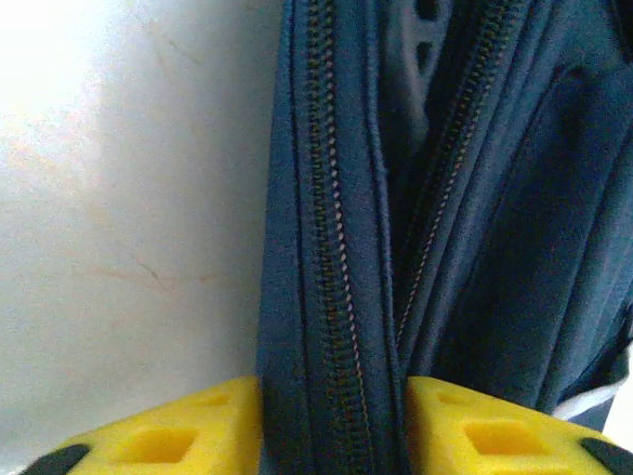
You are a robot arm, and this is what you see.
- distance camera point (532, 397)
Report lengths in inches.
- 5.4 in
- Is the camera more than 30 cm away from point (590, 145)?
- No
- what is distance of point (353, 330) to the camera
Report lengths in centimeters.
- 8.1 cm
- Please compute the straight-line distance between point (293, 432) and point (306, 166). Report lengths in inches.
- 2.1 in
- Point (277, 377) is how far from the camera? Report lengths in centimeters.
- 8.9 cm
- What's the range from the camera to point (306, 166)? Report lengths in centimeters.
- 7.9 cm
